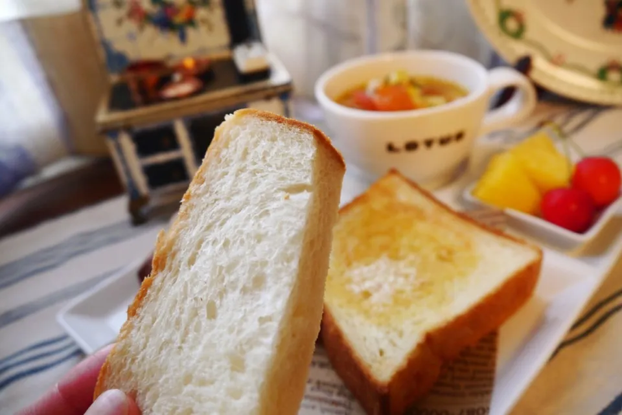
the toast with browned edge seen at (414, 291) grip opening ... 9.8 cm.
the white ceramic mug overall length ... 12.5 cm.
foreground pick, the toast with browned edge seen at (414, 291) vs the white ceramic mug ... The toast with browned edge.
